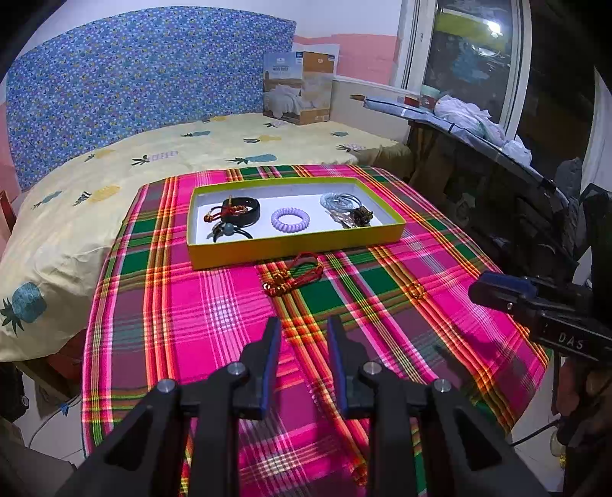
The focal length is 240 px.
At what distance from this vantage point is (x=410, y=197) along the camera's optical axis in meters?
0.45

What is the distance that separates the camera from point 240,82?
1191mm

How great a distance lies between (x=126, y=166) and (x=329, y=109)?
1.34 metres

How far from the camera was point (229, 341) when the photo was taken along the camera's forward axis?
0.601ft

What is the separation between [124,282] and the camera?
0.676 ft

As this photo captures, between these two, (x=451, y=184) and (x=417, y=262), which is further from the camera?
(x=451, y=184)

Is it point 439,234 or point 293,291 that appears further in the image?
point 439,234

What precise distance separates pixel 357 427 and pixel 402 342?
0.308 ft

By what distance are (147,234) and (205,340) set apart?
7.46 inches

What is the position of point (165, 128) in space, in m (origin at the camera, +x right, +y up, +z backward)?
(-0.786, 0.768, -1.012)

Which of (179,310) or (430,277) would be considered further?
(430,277)

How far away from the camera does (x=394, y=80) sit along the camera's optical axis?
3.520 ft

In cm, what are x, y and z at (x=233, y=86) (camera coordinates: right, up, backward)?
(-45.2, 116.2, -117.8)

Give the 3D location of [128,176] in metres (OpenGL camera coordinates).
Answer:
(-0.579, 0.288, -0.585)

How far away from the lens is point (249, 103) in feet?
4.44

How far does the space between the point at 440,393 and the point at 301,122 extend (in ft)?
5.12

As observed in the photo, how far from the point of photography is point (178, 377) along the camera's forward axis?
0.494 ft

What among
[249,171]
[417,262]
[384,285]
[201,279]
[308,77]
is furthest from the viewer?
[308,77]

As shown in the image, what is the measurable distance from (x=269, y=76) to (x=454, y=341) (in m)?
1.74

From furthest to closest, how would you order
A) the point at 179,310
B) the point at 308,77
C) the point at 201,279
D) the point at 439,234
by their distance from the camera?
the point at 308,77 > the point at 439,234 > the point at 201,279 > the point at 179,310

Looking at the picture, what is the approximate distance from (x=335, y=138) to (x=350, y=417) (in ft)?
4.15

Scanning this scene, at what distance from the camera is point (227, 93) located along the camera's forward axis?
1.19 metres

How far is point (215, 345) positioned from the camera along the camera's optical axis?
0.18m
